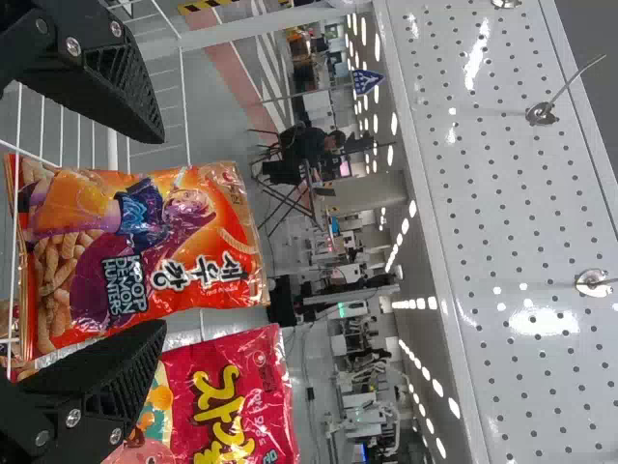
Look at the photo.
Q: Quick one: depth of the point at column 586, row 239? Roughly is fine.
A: 36 cm.
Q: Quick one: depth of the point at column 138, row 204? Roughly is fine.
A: 35 cm.
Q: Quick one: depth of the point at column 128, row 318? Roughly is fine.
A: 33 cm.
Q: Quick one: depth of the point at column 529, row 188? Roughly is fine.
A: 38 cm.
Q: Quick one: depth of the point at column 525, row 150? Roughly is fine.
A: 39 cm.
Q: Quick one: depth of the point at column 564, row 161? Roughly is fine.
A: 38 cm.
